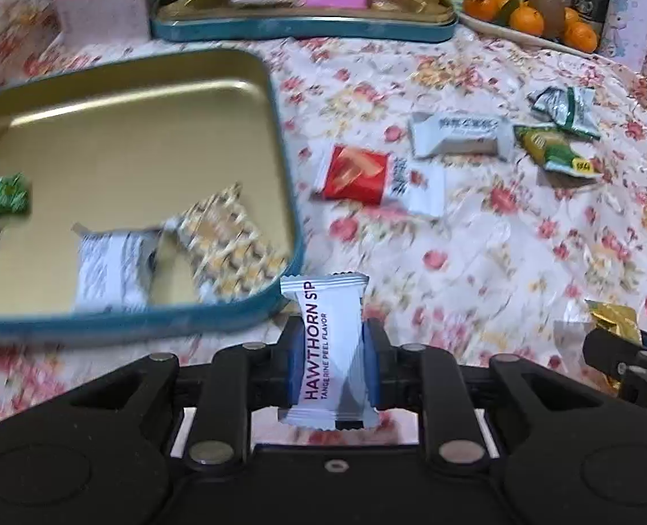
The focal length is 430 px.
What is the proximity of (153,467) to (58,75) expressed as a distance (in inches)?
12.93

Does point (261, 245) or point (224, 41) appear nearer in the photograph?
point (261, 245)

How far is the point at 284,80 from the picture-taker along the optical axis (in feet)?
1.047

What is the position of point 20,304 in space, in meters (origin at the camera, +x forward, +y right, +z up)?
(0.201, -0.177, -0.029)

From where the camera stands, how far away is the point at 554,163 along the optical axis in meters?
0.263

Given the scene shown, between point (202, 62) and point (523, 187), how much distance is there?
0.833ft

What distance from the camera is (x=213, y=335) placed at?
0.663 feet

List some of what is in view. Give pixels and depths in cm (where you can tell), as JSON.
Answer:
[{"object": "gold tin", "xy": [134, 130], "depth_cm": 27.7}, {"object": "floral cloth", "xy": [533, 255], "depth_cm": 24.1}, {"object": "red-and-white packet", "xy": [374, 178], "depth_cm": 24.9}, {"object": "white hawthorn candy", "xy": [326, 346]}]

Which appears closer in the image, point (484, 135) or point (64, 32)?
point (484, 135)

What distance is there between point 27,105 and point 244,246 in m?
0.247

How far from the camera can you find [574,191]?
0.271 m

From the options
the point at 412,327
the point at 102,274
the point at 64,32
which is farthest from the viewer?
the point at 64,32

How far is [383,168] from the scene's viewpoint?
0.256m

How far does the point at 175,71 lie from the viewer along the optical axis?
0.288 m

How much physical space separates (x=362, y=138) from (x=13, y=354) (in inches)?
10.61

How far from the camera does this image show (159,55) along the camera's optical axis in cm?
27.5

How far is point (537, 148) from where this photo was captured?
0.920ft

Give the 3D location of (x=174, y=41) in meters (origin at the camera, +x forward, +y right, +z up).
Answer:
(0.342, -0.143, 0.204)
